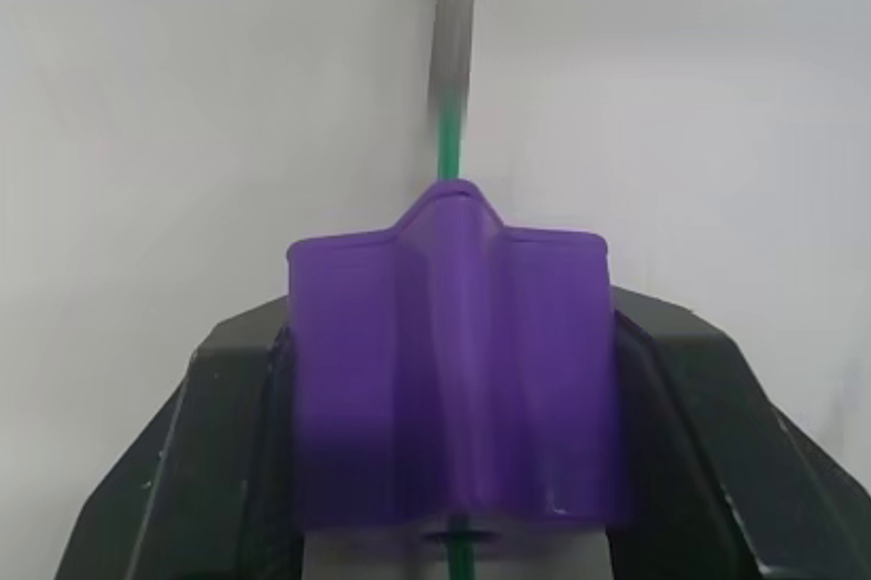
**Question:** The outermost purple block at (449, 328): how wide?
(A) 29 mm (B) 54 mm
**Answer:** A

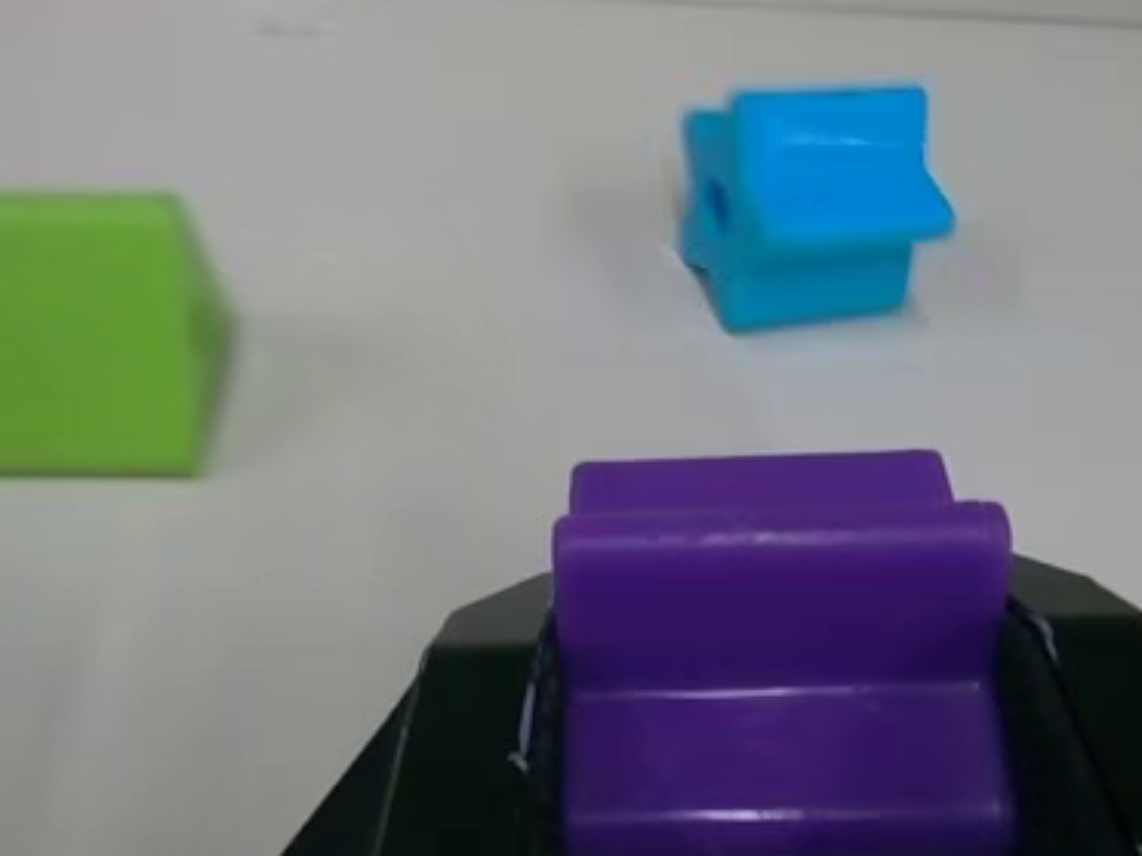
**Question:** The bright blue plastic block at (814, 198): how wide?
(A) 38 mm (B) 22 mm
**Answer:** A

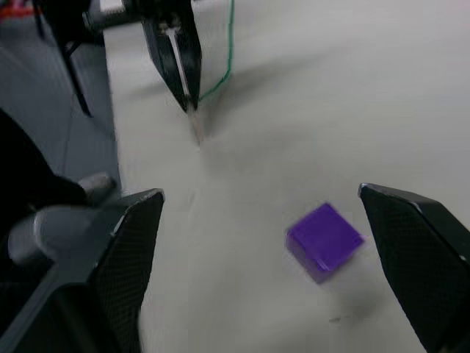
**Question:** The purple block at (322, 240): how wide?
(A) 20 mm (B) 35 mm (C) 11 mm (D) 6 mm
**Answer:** B

